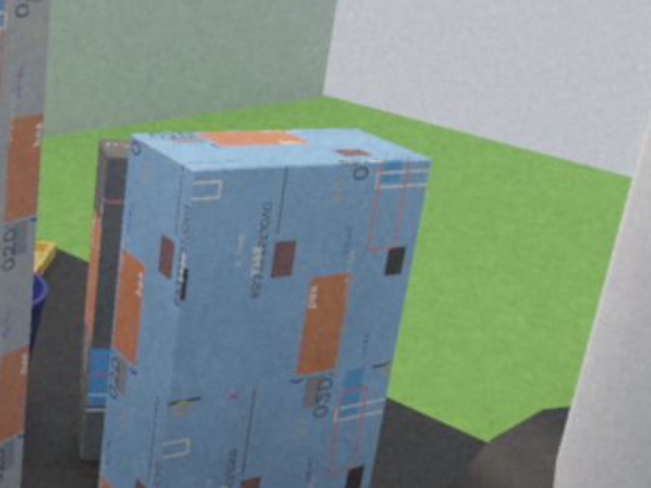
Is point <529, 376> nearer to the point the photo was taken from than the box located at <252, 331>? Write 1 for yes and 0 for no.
0
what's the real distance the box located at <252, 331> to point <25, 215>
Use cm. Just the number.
12.9
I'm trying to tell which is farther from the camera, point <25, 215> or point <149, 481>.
point <149, 481>
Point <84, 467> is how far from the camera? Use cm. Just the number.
61.4
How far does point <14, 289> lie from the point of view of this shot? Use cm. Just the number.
46.1
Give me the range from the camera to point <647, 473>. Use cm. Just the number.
29.4
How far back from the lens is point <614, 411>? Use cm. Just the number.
30.0
